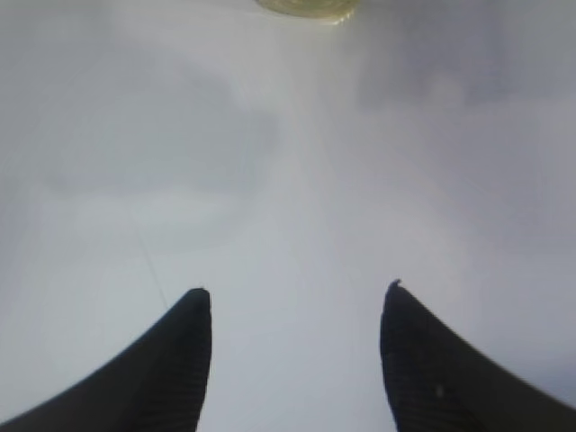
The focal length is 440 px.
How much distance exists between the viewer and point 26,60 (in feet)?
0.769

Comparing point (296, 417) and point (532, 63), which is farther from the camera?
point (296, 417)

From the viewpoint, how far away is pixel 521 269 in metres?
0.258

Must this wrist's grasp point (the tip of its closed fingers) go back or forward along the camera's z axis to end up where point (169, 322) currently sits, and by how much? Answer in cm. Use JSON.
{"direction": "back", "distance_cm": 2.3}

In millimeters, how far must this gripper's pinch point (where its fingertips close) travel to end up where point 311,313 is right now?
144

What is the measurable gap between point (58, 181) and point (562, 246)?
0.939 feet

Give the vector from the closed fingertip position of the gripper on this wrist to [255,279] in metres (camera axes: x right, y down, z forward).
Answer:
(-0.021, 0.013, 0.136)

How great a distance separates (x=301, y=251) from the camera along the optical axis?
0.254 metres

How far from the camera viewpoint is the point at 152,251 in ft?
0.828

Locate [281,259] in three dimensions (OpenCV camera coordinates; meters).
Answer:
(-0.004, 0.033, 0.254)

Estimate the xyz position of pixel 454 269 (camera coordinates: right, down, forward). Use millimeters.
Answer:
(96, 39, 257)

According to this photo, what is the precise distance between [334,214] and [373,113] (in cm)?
5.9

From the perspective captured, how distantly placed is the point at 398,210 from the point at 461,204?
35 millimetres

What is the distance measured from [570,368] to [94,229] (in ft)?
0.958

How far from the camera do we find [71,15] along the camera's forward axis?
0.758 feet

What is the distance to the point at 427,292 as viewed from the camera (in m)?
0.259

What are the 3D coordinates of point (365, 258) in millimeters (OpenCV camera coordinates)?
(45, 33, 255)

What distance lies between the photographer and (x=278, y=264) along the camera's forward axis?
0.255 metres

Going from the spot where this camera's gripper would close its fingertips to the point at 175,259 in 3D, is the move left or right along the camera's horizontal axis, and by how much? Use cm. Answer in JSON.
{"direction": "left", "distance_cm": 6.7}

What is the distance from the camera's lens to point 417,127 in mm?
243

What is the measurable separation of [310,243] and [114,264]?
0.369 feet

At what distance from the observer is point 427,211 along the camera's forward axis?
25.1 cm

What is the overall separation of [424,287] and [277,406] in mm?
114

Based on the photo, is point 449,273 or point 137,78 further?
point 449,273
